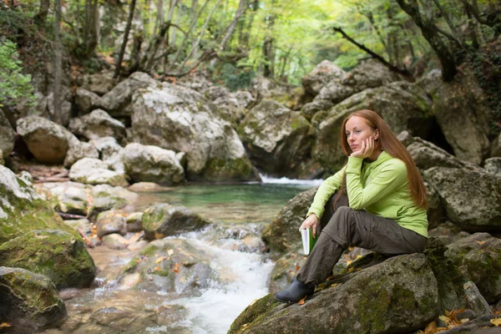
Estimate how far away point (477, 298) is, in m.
2.414
